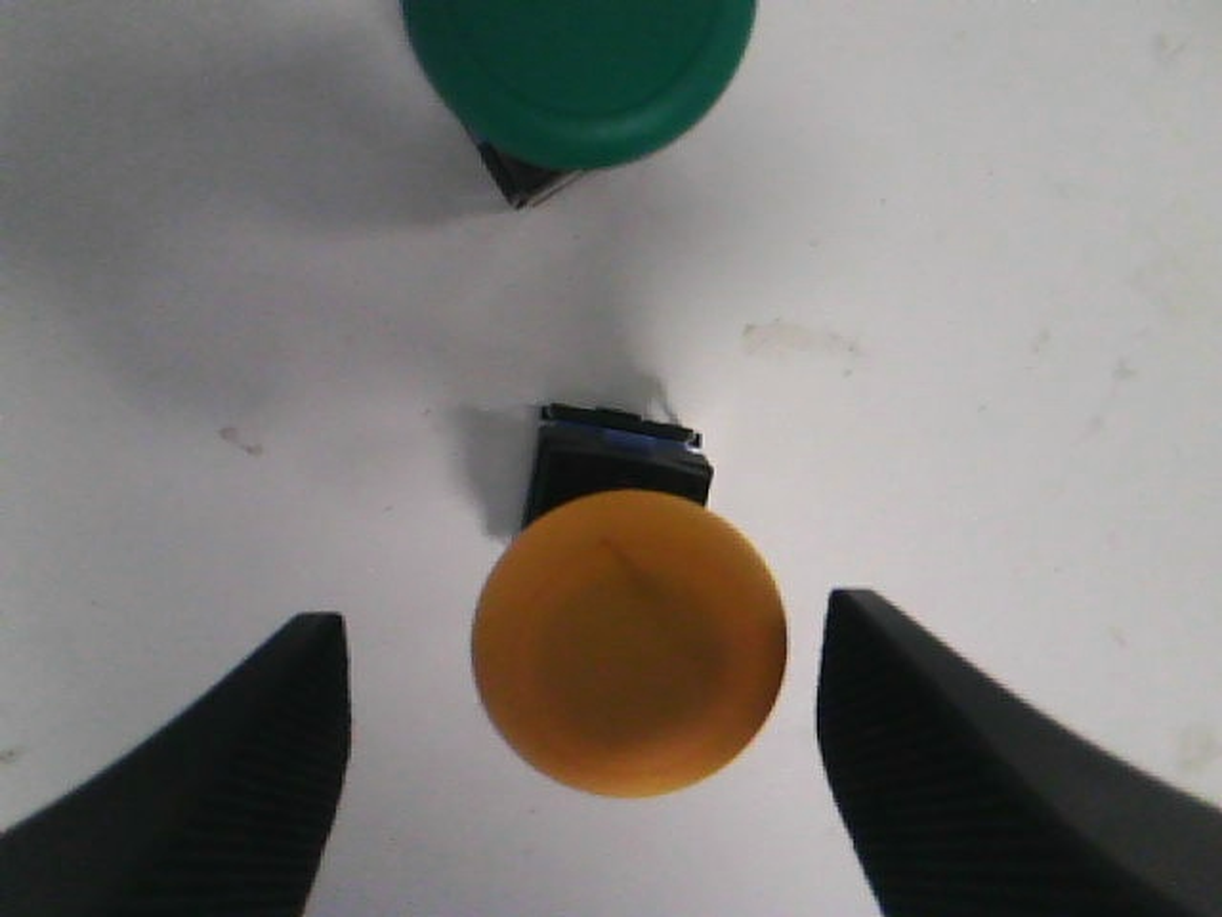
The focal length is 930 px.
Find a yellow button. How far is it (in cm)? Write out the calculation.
Location: (631, 635)
Edges: (472, 643), (785, 643)
Span in pixels = 785 - 472 = 313 px
True span ~ 3.8 cm
Distance from the camera = focal length * true span / span in pixels = 930 * 3.8 / 313 = 11.3 cm
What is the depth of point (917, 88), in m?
0.182
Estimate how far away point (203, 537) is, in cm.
18.3
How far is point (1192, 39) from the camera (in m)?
0.185
